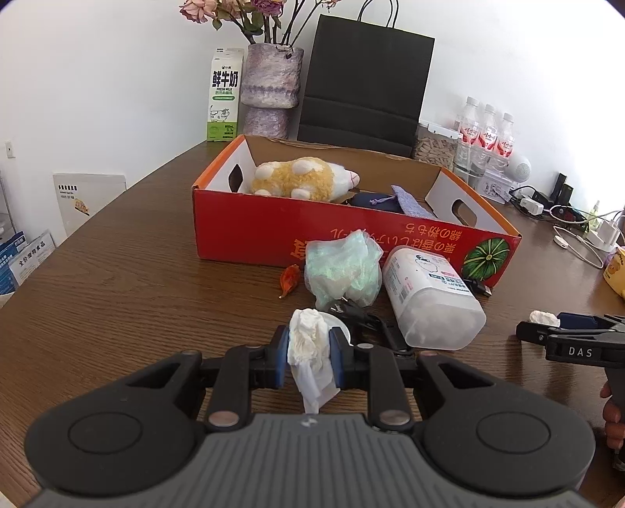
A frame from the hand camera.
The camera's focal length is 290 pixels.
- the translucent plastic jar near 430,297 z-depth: 19 cm
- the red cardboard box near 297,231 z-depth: 24 cm
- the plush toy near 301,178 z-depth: 31 cm
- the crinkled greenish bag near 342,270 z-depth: 20 cm
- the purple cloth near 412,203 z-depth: 34 cm
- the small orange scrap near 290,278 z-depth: 24 cm
